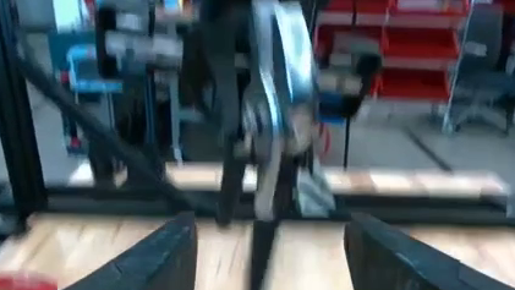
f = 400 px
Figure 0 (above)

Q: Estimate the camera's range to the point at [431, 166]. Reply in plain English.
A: The depth is 2.76m.
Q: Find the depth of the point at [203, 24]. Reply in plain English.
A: It's 0.24m away.
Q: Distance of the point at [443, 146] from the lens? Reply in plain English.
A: Roughly 3.16m from the viewpoint.
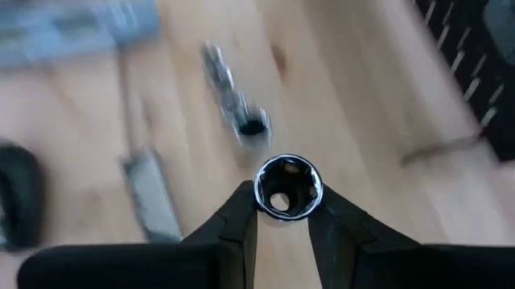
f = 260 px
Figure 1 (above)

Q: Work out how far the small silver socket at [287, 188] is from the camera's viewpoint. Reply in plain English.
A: The camera is 0.11m from the small silver socket at [287, 188].
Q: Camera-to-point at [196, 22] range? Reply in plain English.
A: The point at [196, 22] sits about 0.24m away.
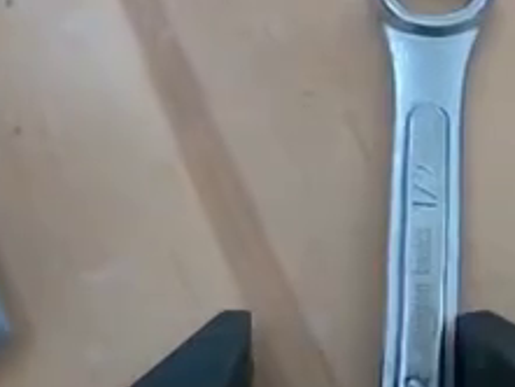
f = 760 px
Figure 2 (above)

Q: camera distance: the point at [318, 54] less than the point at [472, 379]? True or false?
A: false
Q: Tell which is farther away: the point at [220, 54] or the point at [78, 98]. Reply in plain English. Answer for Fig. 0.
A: My answer is the point at [78, 98].
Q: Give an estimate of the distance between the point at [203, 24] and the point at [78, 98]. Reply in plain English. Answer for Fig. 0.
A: approx 2.50m
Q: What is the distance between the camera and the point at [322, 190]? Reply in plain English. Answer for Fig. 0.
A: Approximately 0.58m.
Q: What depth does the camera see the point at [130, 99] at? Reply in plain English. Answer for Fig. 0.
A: Somewhere near 2.55m.
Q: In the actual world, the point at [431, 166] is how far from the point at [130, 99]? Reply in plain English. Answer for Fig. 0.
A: Looks like 2.08m.
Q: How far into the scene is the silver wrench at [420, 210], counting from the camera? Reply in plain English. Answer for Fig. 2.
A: About 0.11m from the camera.
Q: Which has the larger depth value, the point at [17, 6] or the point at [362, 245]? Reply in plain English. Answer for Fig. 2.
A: The point at [17, 6].
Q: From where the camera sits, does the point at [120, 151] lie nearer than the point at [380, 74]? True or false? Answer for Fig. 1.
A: true
